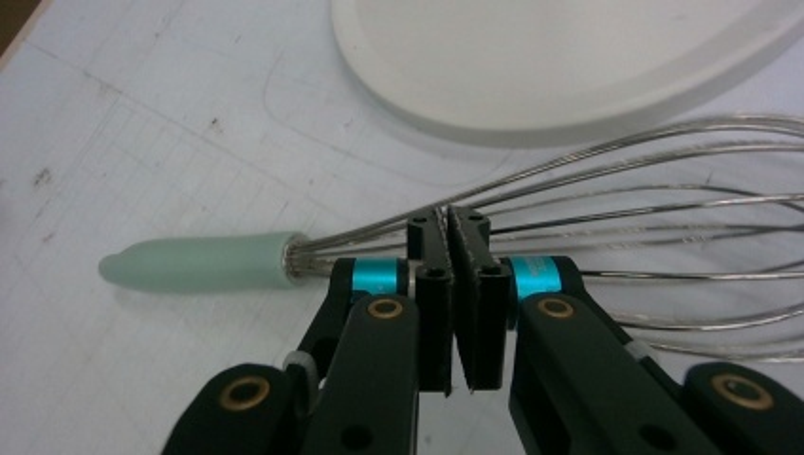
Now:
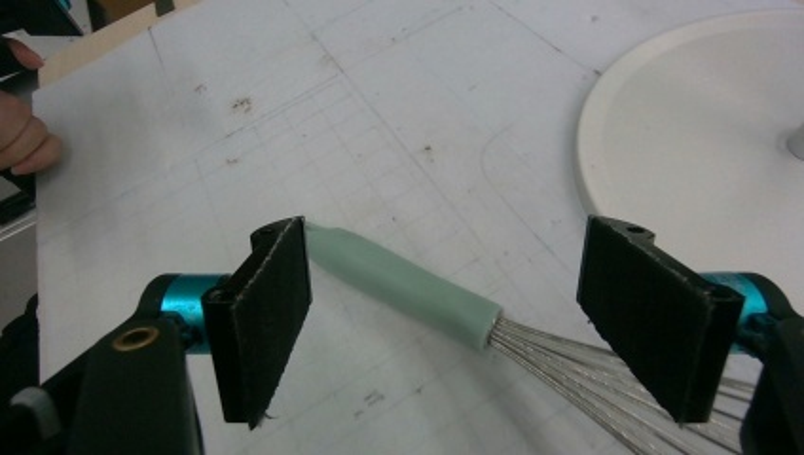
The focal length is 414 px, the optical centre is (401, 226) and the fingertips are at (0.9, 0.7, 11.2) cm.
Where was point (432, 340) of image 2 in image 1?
[270, 305]
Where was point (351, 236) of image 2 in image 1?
[146, 243]
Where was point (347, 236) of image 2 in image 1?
[143, 245]
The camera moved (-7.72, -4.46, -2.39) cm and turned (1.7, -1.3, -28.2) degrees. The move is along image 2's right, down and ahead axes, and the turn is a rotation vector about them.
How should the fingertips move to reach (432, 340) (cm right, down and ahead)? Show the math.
Match in image 1: (270, 305)
Lens distortion: small
With the camera's turn undone = (270, 305) rotated by (-1.7, 1.3, 28.2) degrees = (255, 248)
Shift in x = 255 - 432 = -177 px
Pixels from centre = 255 - 401 = -146 px
Depth = (focal length * move right - pixels from centre * move ahead) / shift = (414 * (-7.72) - (-146) * (-2.39)) / (-177) = (-3196.08 - 348.94) / (-177) = -3545.02 / (-177) = 20.0 cm
Right of the camera = (x - centre x) * depth / focal length = (432 - 401) * 20.0 / 414 = 1.5 cm
Down from the camera = (y - centre y) * depth / focal length = (340 - 226) * 20.0 / 414 = 5.5 cm
From the fingertips = (right, down, depth) - fingertips = (1.5, 5.5, 20.0) - (0.9, 0.7, 11.2) = (0.6, 4.8, 8.8) cm
Between the fingers? no
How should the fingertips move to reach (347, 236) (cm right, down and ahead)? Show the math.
Match in image 1: (143, 245)
Lens distortion: small
With the camera's turn undone = (143, 245) rotated by (-1.7, 1.3, 28.2) degrees = (174, 136)
Shift in x = 174 - 347 = -173 px
Pixels from centre = 174 - 401 = -227 px
Depth = (focal length * move right - pixels from centre * move ahead) / shift = (414 * (-7.72) - (-227) * (-2.39)) / (-173) = (-3196.08 - 542.53) / (-173) = -3738.61 / (-173) = 21.6 cm
Right of the camera = (x - centre x) * depth / focal length = (347 - 401) * 21.6 / 414 = -2.8 cm
Down from the camera = (y - centre y) * depth / focal length = (236 - 226) * 21.6 / 414 = 0.5 cm
From the fingertips = (right, down, depth) - fingertips = (-2.8, 0.5, 21.6) - (0.9, 0.7, 11.2) = (-3.7, -0.2, 10.4) cm
Between the fingers? no
